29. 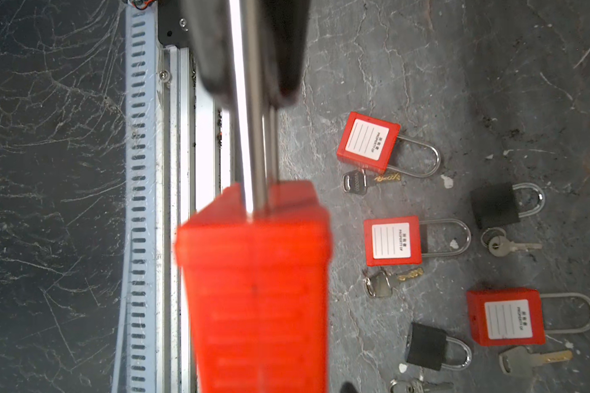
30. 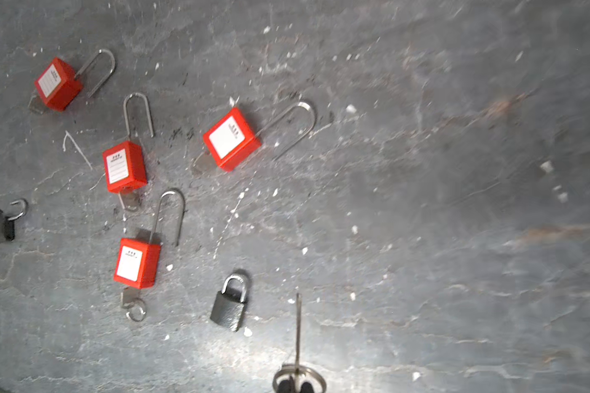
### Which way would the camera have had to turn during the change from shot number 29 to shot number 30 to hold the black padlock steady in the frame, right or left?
Left.

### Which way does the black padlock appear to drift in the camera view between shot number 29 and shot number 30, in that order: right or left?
Left.

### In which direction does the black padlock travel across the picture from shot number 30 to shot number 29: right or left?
Right.

